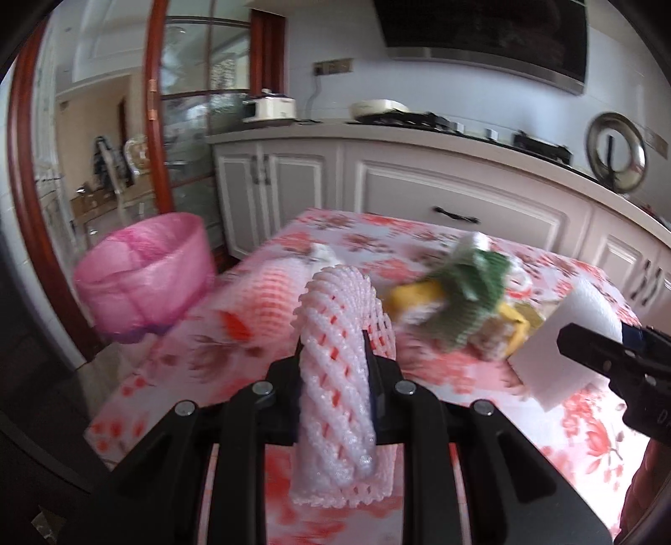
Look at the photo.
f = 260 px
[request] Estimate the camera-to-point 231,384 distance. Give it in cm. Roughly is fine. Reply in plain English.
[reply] 21 centimetres from the camera.
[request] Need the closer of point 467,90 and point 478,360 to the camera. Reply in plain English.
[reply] Point 478,360, by the look of it.
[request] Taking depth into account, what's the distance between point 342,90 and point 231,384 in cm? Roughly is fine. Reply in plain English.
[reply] Best guess: 146 centimetres.
